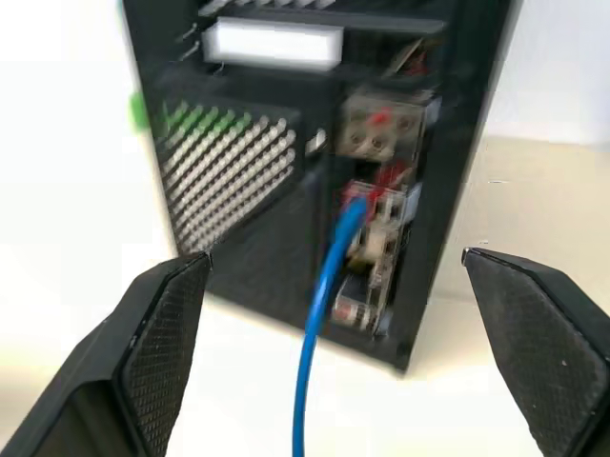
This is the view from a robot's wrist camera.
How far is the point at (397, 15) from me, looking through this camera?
around 14.8 cm

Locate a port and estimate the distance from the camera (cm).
(360, 192), 19.7 cm

